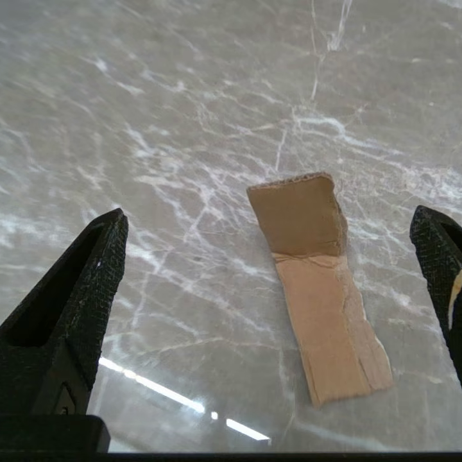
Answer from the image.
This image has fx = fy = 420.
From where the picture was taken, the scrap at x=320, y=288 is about 23.4cm away.
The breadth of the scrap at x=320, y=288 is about 4.0cm.
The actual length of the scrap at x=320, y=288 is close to 11.4cm.
